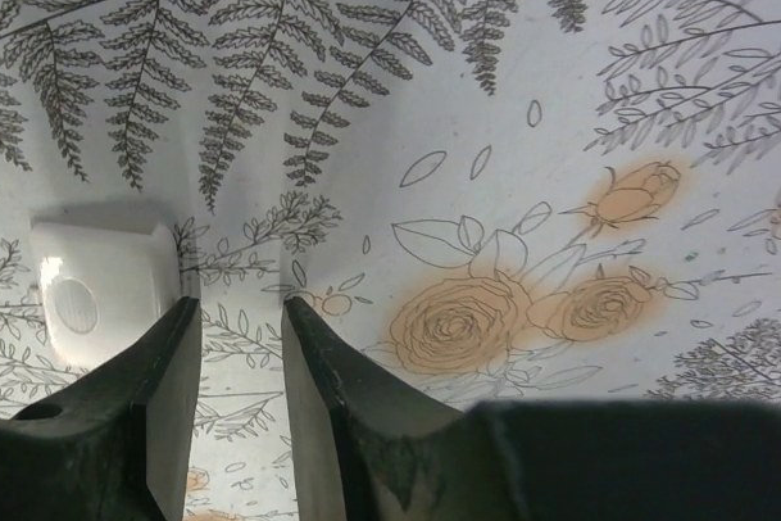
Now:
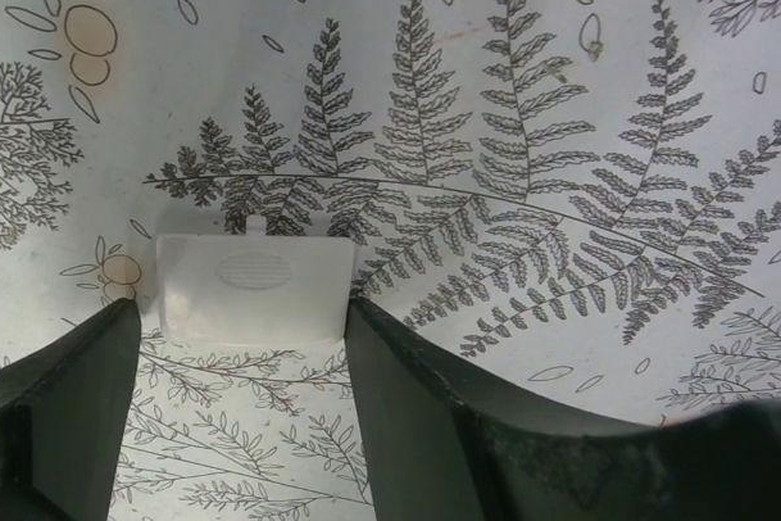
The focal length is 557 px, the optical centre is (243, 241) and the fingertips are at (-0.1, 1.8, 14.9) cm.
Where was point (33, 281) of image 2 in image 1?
out of view
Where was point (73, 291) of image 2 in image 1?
out of view
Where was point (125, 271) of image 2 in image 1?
out of view
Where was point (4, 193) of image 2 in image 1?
out of view
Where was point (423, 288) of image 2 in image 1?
[192, 124]
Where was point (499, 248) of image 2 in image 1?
[240, 38]
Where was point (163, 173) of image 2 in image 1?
out of view
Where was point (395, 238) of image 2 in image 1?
[116, 79]
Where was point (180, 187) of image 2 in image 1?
out of view
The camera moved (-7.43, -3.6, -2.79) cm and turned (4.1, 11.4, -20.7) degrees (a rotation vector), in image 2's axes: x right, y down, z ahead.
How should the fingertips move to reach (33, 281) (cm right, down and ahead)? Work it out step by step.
Same point in image 1: out of view, so can't triangulate
Estimated depth ≈ 14.8 cm
Right of the camera = (x − centre x) × depth / focal length = (33 − 243) × 14.8 / 557 = -5.6 cm
Down from the camera = (y − centre y) × depth / focal length = (281 − 241) × 14.8 / 557 = 1.1 cm
Offset = (right, down, depth) − fingertips = (-5.6, 1.1, 14.8) − (-0.1, 1.8, 14.9) = (-5.5, -0.7, -0.1) cm
Would closing now pinch that exact spot? no
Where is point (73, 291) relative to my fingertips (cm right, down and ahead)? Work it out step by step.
Same point in image 1: out of view, so can't triangulate
Estimated depth ≈ 14.9 cm
Right of the camera = (x − centre x) × depth / focal length = (73 − 243) × 14.9 / 557 = -4.5 cm
Down from the camera = (y − centre y) × depth / focal length = (291 − 241) × 14.9 / 557 = 1.3 cm
Offset = (right, down, depth) − fingertips = (-4.5, 1.3, 14.9) − (-0.1, 1.8, 14.9) = (-4.4, -0.5, 0.0) cm
Would closing now pinch that exact spot? maybe
